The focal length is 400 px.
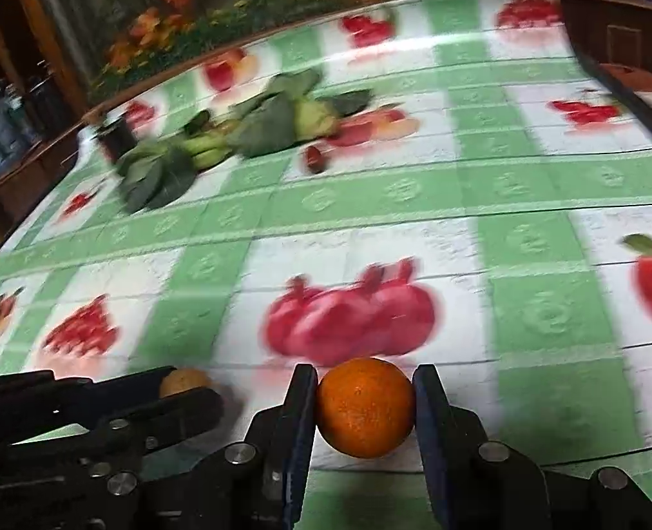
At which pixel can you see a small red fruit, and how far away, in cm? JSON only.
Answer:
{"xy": [314, 160], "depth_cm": 29.4}

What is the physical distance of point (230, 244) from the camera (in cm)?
26.6

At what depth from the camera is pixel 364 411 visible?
107 mm

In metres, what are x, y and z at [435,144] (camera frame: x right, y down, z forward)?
(0.082, -0.092, 0.285)

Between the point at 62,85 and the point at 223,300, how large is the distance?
5.024ft

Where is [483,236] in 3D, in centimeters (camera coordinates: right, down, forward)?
(8.5, -1.6, 20.3)

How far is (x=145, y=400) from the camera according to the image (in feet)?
0.52

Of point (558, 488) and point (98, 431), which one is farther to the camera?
point (98, 431)

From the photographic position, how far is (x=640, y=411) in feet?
0.36

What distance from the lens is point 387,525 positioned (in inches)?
4.64

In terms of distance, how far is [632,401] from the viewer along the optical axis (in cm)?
11.5

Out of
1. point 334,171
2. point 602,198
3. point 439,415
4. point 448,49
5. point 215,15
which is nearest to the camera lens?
point 439,415

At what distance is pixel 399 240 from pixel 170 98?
0.48 metres

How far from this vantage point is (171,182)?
0.36 metres

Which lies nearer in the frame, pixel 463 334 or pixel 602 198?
pixel 463 334

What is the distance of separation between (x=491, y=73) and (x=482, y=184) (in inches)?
8.28

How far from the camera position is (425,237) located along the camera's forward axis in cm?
21.6

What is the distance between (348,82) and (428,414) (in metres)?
0.42
